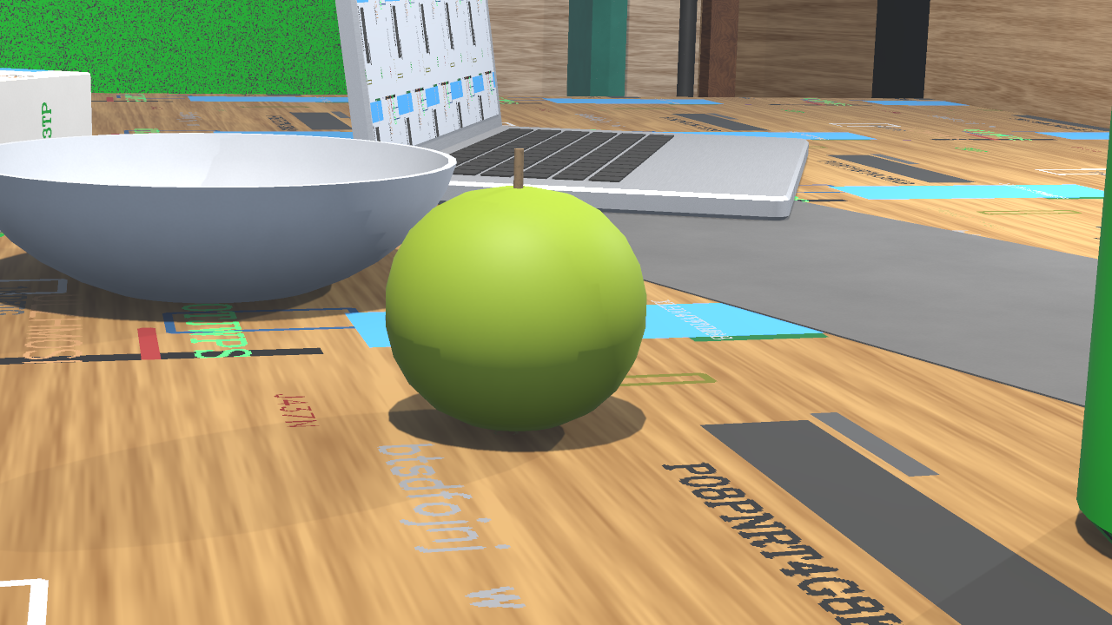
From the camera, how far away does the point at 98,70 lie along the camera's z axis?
3.08m

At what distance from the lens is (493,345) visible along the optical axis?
1.357 ft

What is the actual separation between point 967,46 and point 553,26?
118.0cm

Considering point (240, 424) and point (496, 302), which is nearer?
point (496, 302)

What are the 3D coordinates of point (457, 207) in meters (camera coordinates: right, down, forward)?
(-0.025, -0.027, 0.431)

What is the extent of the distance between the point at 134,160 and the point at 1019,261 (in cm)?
37.7

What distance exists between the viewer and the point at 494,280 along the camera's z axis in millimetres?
413

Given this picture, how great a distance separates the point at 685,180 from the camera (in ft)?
2.93

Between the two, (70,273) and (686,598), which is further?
(70,273)

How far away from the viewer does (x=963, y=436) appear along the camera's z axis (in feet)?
1.48

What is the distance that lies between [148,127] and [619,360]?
0.87m

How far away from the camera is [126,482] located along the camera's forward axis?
393 mm

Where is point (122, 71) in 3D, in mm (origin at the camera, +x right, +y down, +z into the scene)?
(-795, -442, 3117)

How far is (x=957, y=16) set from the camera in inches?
66.21

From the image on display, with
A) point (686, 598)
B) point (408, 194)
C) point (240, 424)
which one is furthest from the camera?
point (408, 194)

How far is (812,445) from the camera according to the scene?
0.44 meters

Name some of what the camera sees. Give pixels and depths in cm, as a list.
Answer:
- bowl (215,222): 55.1 cm

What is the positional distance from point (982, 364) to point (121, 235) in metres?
0.28
